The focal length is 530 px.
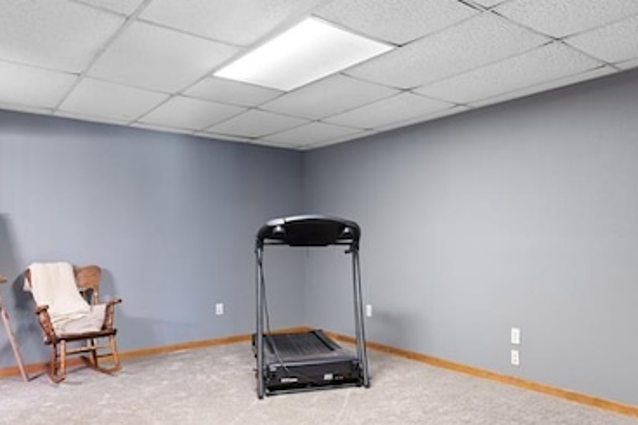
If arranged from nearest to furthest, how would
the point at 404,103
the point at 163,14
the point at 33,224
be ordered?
the point at 163,14, the point at 404,103, the point at 33,224

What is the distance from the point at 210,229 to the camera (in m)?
5.84

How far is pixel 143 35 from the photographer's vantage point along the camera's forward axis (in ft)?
9.86

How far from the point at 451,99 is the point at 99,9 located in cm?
242

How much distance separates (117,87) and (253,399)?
7.93 ft

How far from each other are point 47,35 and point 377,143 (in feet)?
10.3

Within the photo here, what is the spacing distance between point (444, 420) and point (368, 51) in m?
2.28

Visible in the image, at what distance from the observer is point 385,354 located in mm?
5096

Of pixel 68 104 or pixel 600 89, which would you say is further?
pixel 68 104

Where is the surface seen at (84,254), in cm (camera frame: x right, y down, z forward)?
(-210, 39, 514)

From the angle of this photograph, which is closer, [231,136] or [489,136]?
[489,136]

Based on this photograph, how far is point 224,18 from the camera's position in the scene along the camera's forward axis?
2.72 m

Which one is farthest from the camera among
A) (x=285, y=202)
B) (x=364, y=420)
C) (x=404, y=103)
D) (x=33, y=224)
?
(x=285, y=202)

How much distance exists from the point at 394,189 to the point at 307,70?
6.70 feet

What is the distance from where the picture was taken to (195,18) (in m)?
2.74

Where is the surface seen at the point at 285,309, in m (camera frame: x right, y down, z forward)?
(-0.37, 1.15, 6.31)

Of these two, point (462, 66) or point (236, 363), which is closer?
point (462, 66)

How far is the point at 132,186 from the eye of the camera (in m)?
5.43

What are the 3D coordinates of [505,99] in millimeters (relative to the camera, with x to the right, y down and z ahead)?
(1447, -867, 4007)

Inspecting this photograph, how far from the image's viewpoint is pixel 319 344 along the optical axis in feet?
15.2

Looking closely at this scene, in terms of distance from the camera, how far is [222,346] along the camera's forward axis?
5703mm

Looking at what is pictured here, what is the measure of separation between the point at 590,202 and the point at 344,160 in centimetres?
295

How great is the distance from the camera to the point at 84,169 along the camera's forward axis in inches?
204
